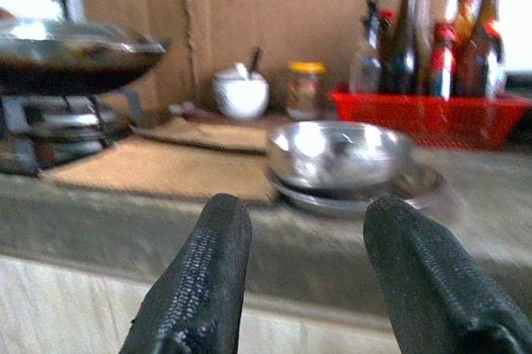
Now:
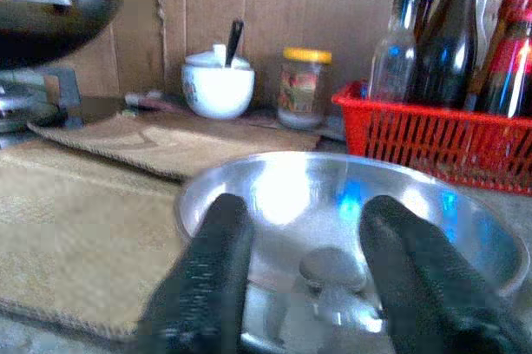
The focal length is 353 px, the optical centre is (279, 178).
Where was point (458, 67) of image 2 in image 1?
[410, 69]
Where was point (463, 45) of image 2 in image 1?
[410, 55]
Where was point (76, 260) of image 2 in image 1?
[208, 184]
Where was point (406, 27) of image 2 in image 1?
[372, 45]
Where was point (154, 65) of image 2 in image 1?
[186, 83]
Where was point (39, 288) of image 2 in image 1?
[201, 191]
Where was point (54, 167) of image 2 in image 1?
[159, 151]
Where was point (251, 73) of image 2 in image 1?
[266, 82]
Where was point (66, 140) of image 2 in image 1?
[160, 135]
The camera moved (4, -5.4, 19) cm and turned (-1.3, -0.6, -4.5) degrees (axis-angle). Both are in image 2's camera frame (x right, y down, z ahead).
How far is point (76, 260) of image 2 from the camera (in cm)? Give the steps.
Same point in image 1: (208, 184)
Lens distortion: small
With the camera's turn undone = (208, 184) rotated by (1.3, 0.6, 4.5) degrees = (212, 171)
Shift in x = 212 - 76 = 136 px
Pixels from centre = 212 - 279 = -67 px
Depth = (focal length · move right - pixels from centre · move ahead) / shift = (353 · 4 - (-67) · 19) / 136 = (1412 - (-1273)) / 136 = 2685 / 136 = 19.7 cm
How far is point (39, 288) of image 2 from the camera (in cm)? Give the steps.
Same point in image 1: (201, 191)
Lens distortion: small
With the camera's turn undone = (201, 191) rotated by (1.3, 0.6, 4.5) degrees = (204, 177)
Shift in x = 204 - 39 = 165 px
Pixels from centre = 204 - 279 = -75 px
Depth = (focal length · move right - pixels from centre · move ahead) / shift = (353 · 4 - (-75) · 19) / 165 = (1412 - (-1425)) / 165 = 2837 / 165 = 17.2 cm
